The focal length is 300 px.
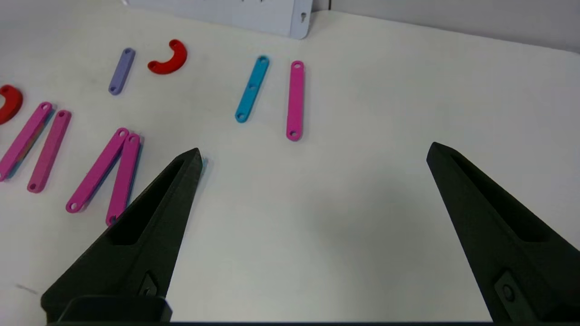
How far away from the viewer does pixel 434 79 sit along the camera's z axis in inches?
17.05

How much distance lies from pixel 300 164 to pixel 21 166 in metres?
0.401

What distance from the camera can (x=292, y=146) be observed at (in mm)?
405

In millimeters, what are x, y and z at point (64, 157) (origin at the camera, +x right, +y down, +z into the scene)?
(-328, -14, 420)

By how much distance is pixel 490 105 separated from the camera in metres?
0.412

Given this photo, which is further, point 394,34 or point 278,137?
point 394,34

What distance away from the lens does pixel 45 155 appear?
0.415m

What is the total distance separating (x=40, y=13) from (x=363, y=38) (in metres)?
0.580

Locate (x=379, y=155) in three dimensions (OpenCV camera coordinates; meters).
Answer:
(0.117, -0.015, 0.392)

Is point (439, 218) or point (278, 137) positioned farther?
point (278, 137)

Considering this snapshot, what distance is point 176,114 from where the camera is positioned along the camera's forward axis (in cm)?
43.6

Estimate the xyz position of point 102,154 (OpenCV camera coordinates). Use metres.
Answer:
(-0.263, -0.017, 0.406)

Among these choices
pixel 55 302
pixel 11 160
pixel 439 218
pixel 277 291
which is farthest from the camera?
pixel 11 160

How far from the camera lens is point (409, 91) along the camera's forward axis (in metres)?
0.428

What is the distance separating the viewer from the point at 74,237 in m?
0.374

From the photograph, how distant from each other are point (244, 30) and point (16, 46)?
0.397m

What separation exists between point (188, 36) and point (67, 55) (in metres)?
0.207

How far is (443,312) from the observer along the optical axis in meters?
0.318

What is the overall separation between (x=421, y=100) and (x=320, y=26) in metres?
0.205

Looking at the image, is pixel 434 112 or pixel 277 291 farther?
pixel 434 112

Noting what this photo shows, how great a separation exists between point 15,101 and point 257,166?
39.9 cm

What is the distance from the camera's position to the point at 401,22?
18.82 inches

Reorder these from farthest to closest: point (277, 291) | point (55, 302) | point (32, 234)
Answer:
point (32, 234) > point (277, 291) > point (55, 302)
